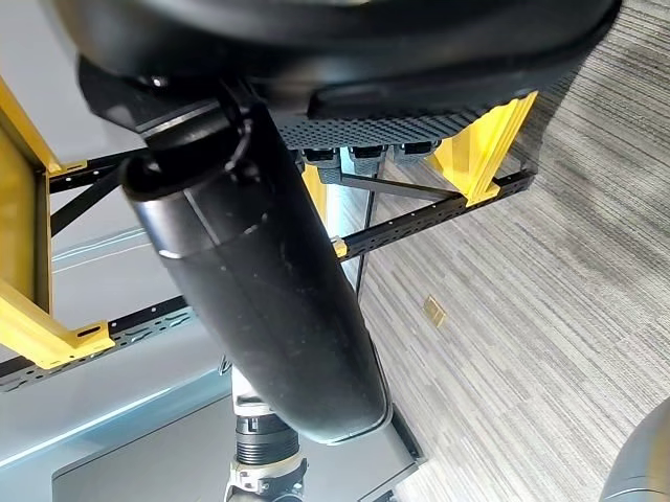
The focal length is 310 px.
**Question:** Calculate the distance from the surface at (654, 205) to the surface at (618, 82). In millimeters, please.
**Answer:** Approximately 235 mm.

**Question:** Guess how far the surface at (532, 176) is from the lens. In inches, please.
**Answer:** Approximately 29.9 in.

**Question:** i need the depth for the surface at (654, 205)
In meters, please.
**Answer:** Approximately 0.580 m.

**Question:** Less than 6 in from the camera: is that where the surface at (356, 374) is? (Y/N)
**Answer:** Y.

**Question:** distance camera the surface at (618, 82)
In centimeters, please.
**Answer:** Approximately 57.4 cm.

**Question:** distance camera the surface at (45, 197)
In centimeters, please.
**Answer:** Approximately 61.1 cm.

